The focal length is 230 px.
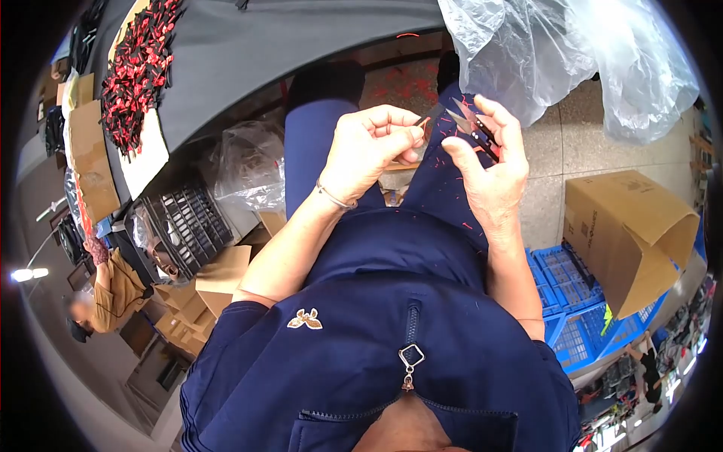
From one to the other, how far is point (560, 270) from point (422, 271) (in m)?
1.130

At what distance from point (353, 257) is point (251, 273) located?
0.142 meters

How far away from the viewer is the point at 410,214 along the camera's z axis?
338 millimetres

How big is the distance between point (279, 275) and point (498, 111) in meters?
0.304

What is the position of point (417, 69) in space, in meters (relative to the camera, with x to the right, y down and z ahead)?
(0.191, -0.609, 0.764)

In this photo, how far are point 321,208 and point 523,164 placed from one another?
0.203 m

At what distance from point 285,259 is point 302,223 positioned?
58 millimetres

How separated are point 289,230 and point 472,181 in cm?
20.2

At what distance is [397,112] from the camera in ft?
0.724

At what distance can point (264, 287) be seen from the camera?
278 millimetres

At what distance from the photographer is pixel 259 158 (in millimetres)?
755

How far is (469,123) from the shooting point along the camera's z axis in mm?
192

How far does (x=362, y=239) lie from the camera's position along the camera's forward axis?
0.307 m

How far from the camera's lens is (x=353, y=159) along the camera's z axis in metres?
0.217

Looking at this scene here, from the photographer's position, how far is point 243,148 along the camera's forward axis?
69.4cm

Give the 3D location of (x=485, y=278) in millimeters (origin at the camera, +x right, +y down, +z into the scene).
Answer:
(173, 85, 310)

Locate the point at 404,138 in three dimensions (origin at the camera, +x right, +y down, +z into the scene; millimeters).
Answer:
(33, -79, 208)

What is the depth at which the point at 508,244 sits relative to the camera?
22.6 centimetres
